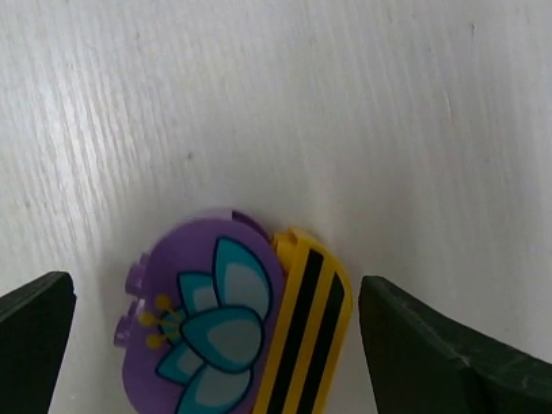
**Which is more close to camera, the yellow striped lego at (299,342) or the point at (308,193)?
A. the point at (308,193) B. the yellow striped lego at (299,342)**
B

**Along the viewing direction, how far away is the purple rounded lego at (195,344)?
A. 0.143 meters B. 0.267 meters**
A

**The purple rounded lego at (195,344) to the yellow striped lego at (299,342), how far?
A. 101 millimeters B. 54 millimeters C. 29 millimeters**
C

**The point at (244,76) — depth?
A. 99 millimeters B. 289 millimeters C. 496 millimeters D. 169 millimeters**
D

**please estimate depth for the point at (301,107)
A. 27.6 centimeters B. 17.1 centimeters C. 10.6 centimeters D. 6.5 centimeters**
B

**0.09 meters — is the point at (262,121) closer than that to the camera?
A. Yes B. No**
B

